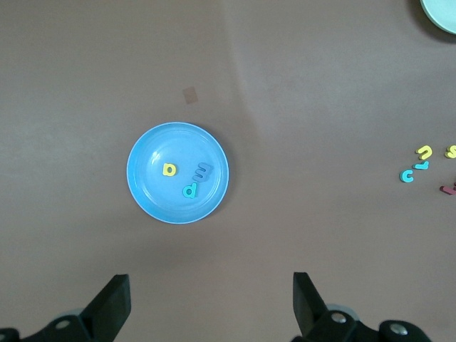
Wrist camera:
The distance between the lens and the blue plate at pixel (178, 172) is fifty-five centimetres.
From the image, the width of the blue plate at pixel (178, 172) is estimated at twenty centimetres.
